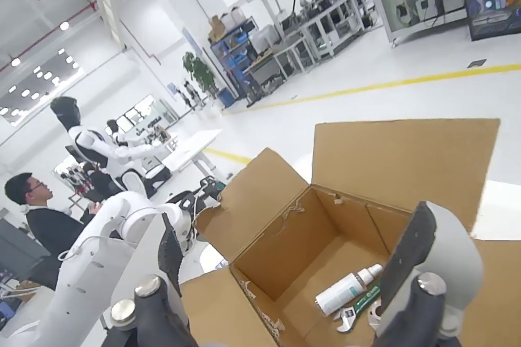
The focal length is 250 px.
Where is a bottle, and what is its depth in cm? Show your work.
Pixel: (346, 287)
Edges: (319, 307), (381, 266)
Apparent span = √((381 - 319)² + (307 - 266)²) = 74 px
Physical span ≈ 13.7 cm
Distance from the camera = focal length × physical span / apparent span = 250 × 13.7 / 74 = 46.3 cm
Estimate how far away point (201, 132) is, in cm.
266.8
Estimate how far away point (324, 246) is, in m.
0.576
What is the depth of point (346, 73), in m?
3.528
